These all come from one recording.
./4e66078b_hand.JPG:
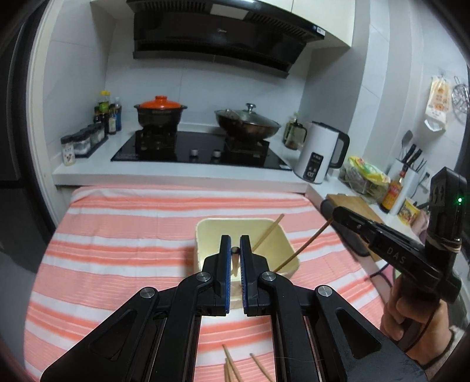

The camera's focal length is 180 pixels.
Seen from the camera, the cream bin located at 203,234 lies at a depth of 12.7 in.
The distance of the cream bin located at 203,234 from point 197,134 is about 30.1 in.
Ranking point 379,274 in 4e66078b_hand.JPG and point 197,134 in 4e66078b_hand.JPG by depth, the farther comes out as point 197,134 in 4e66078b_hand.JPG.
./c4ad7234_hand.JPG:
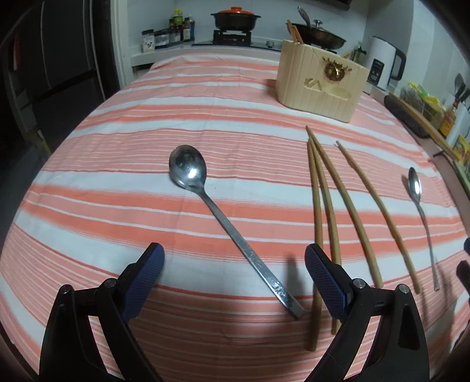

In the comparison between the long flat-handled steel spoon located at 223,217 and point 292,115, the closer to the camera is the long flat-handled steel spoon located at 223,217.
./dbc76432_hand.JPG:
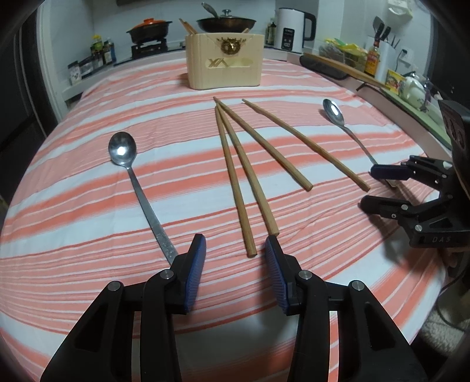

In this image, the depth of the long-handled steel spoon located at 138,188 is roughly 6.1 in.
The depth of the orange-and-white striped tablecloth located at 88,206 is 5.5 in.
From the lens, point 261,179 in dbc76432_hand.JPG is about 6.5 in away.
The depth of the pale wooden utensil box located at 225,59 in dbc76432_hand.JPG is 11.4 in.
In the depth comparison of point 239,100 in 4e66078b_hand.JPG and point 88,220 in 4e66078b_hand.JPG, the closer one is point 88,220 in 4e66078b_hand.JPG.
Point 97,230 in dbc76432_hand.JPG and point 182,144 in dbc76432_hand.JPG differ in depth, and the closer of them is point 97,230 in dbc76432_hand.JPG.
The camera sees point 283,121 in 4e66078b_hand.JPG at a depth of 44.6 in.
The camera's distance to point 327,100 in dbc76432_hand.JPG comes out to 10.5 in.
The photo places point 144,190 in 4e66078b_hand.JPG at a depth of 20.1 in.
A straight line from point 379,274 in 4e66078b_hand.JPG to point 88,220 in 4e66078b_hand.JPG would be 31.9 in long.
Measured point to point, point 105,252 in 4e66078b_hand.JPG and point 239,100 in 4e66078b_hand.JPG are 40.7 in apart.
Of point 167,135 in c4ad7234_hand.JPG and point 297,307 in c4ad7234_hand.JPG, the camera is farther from point 167,135 in c4ad7234_hand.JPG.
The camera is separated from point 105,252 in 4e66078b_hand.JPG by 12.7 in.
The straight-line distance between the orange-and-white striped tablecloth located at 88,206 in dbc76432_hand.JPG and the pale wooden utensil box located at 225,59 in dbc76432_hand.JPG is 13.4 in.
